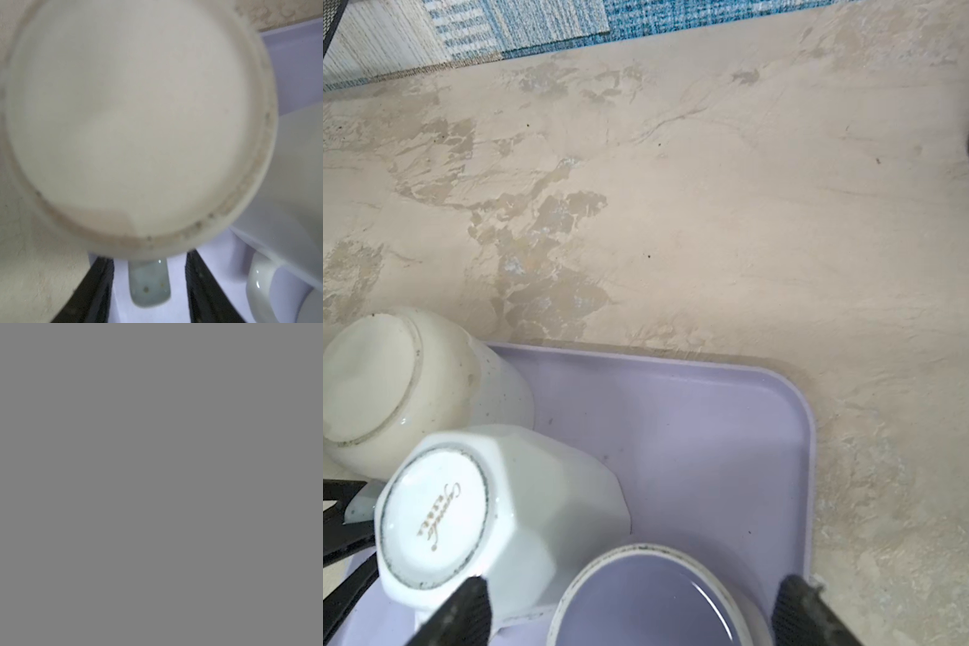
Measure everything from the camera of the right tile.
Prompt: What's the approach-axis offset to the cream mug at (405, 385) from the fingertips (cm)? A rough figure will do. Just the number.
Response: 11

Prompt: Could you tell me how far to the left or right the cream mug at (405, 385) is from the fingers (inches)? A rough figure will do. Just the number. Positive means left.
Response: 4

